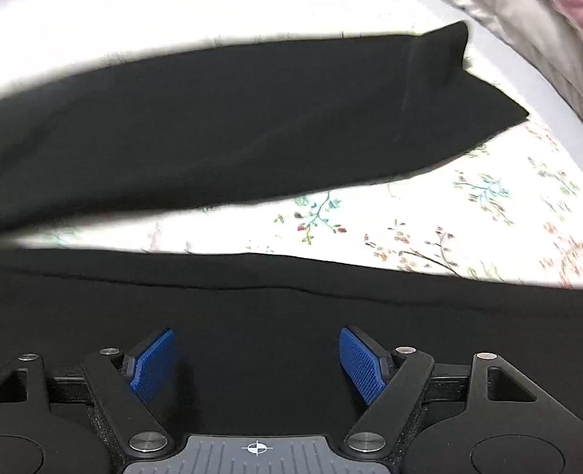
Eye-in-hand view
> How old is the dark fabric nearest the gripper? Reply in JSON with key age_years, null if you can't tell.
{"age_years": null}
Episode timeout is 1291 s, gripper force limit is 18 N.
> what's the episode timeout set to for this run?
1291 s
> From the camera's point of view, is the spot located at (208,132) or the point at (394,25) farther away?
point at (394,25)
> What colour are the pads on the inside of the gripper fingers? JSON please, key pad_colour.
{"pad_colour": "blue"}
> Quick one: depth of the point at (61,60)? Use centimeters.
33.5
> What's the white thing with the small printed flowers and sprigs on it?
A patterned cloth
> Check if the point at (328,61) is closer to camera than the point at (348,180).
no
